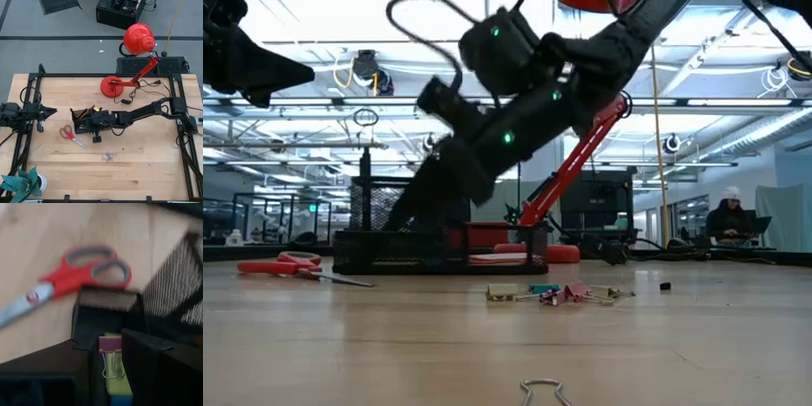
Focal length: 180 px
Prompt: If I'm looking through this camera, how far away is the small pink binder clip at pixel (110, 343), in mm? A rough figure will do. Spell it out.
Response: ninety-two millimetres

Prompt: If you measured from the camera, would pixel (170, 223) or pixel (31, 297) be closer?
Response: pixel (31, 297)

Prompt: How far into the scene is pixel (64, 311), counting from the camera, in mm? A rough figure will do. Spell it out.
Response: one hundred seventy millimetres

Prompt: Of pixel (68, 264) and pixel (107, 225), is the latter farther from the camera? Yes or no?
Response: yes

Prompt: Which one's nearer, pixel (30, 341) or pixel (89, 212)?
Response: pixel (30, 341)

